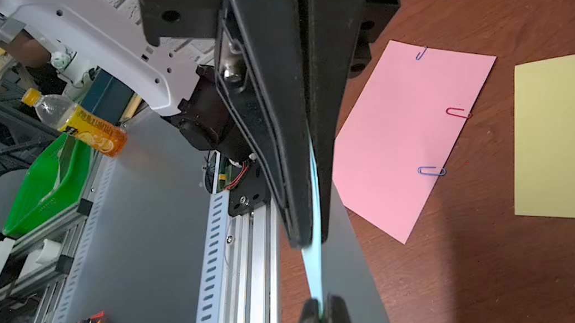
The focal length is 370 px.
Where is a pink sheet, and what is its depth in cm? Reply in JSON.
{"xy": [398, 135], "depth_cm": 42.8}
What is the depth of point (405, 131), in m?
0.425
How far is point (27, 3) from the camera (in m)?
0.344
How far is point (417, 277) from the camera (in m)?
0.338
